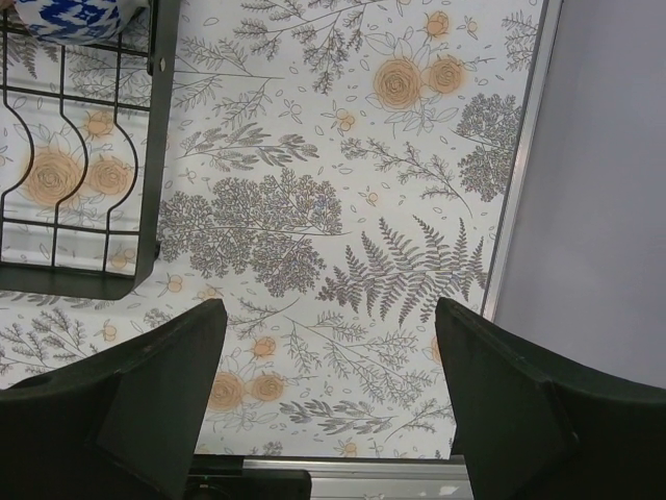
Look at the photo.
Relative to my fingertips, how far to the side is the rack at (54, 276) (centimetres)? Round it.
Left 20 cm.
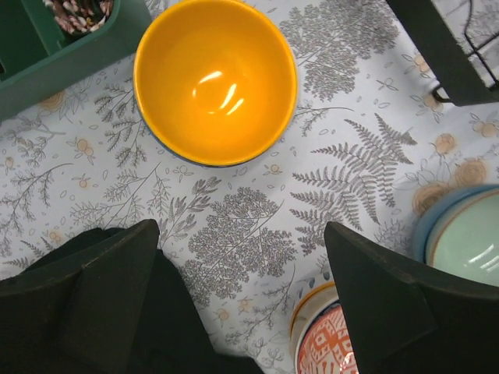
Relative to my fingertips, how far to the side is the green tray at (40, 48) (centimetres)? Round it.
Left 20 cm.
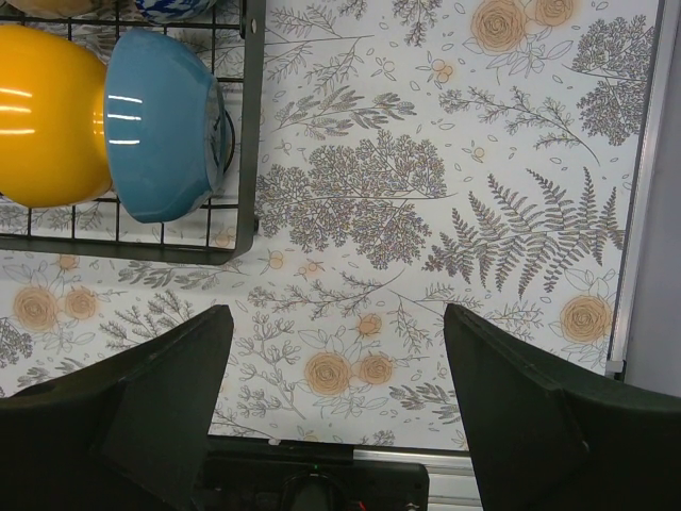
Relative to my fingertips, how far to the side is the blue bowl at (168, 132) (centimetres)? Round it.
Left 9 cm.
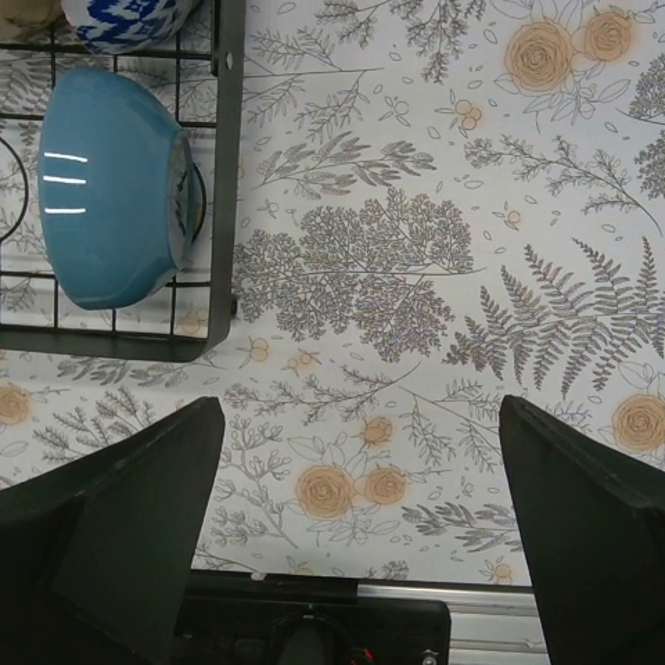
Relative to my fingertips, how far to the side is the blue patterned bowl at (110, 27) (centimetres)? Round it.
Left 12 cm.
